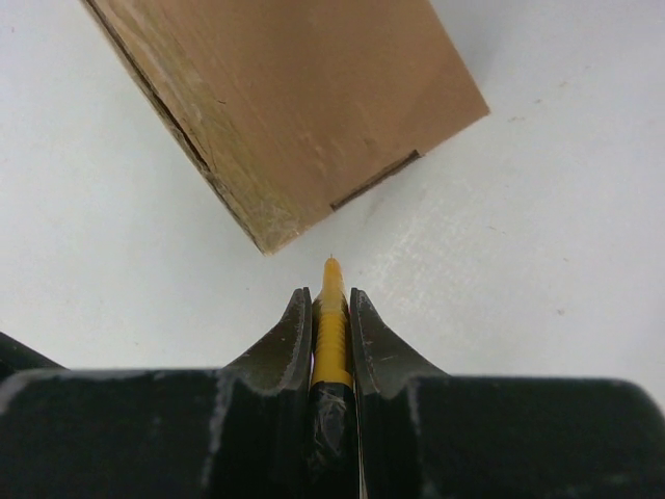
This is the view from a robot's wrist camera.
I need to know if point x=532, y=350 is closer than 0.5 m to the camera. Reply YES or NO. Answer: YES.
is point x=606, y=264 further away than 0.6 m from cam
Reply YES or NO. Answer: NO.
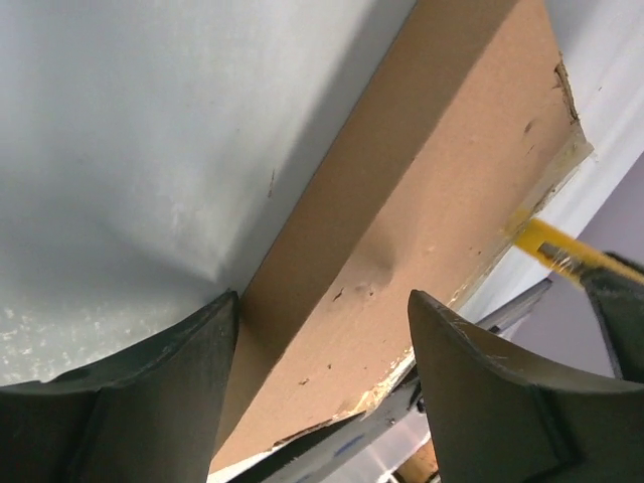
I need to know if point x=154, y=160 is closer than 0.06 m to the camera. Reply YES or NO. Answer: NO.
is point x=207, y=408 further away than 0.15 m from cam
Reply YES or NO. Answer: NO.
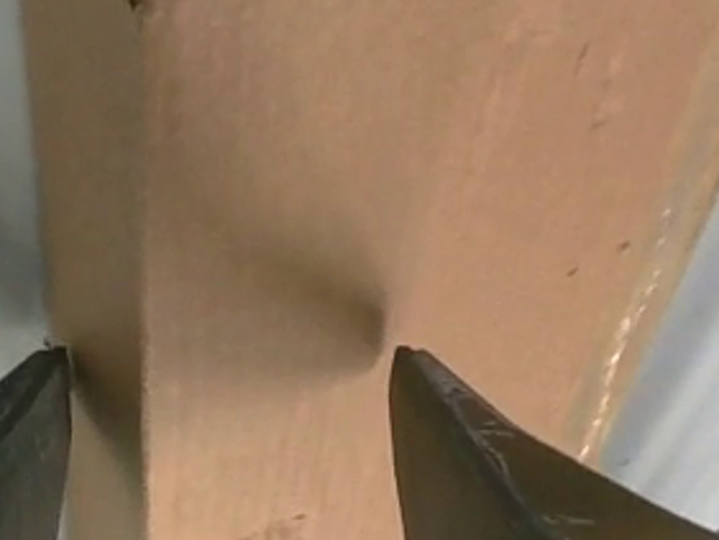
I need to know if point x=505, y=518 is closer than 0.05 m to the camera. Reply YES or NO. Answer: NO.
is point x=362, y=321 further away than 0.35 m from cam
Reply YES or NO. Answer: NO.
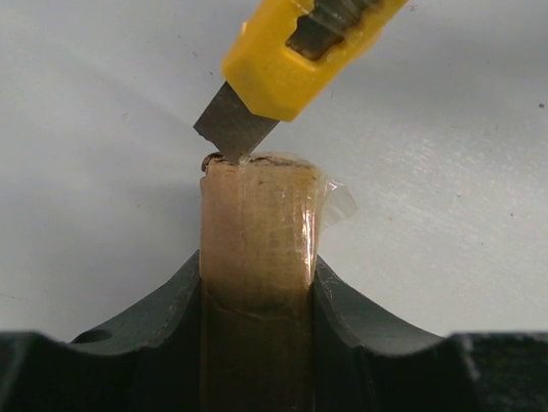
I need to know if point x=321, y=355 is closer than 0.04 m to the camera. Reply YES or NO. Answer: NO.
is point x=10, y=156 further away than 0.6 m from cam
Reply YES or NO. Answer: NO.
